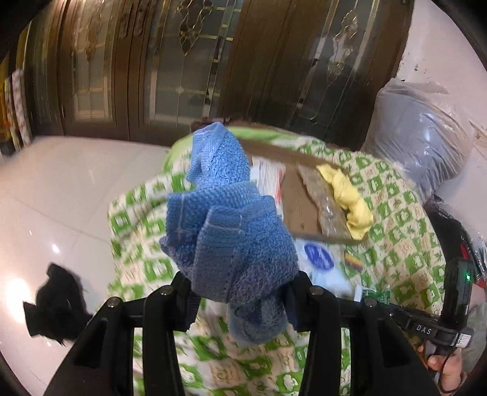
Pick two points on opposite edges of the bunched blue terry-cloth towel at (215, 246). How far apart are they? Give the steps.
Physical size ≈ 4.8 cm
Endpoints: (179, 269), (276, 209)
Size in pixels = sqrt((276 - 179)^2 + (269 - 209)^2) = 114 px
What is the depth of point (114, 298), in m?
0.063
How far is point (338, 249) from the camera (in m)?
0.328
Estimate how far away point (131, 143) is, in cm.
114.2
